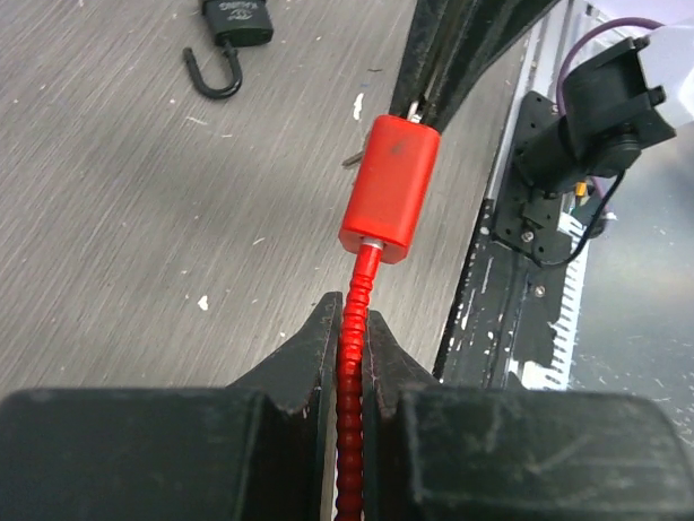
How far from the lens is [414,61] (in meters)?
0.115

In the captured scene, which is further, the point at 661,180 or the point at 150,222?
the point at 661,180

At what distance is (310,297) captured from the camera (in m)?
0.357

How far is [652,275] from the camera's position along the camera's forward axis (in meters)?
0.492

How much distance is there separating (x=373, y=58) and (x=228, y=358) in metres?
0.326

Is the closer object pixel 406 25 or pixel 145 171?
pixel 145 171

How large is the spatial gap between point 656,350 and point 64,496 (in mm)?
557

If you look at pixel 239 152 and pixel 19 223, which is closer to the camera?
pixel 19 223

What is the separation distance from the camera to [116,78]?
35.8cm

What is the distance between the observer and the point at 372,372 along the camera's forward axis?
0.295 ft

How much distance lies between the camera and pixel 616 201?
508mm

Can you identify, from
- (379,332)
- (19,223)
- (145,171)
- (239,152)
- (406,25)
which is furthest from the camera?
(406,25)

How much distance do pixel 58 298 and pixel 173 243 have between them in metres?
0.083

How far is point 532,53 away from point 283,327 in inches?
17.97

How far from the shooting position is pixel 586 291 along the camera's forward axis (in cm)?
45.2

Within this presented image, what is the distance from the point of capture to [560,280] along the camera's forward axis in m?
0.443

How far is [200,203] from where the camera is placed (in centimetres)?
35.0

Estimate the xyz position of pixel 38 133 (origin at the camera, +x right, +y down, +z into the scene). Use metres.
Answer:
(-0.226, -0.093, 0.326)

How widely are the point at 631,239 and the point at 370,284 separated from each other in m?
0.505

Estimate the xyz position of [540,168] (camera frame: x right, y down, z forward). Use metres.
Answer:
(0.192, -0.091, 0.436)

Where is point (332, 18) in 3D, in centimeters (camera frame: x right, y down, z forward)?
(-1.4, -24.5, 45.0)

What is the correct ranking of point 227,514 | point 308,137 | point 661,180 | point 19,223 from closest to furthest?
point 227,514 < point 19,223 < point 308,137 < point 661,180

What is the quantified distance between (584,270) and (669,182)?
8.33 inches
